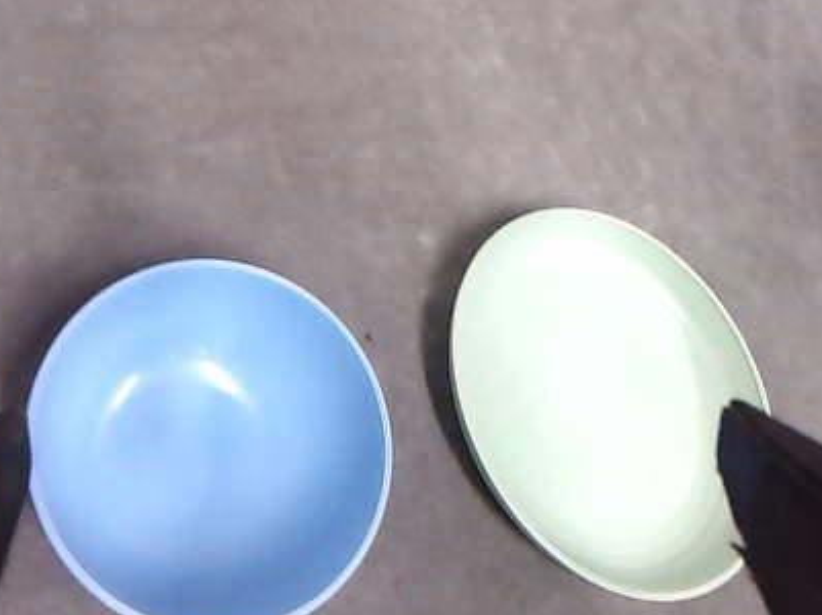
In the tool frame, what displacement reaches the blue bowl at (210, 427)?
7.1 centimetres left, 15.0 centimetres down, 22.6 centimetres forward

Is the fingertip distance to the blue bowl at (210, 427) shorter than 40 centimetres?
Yes

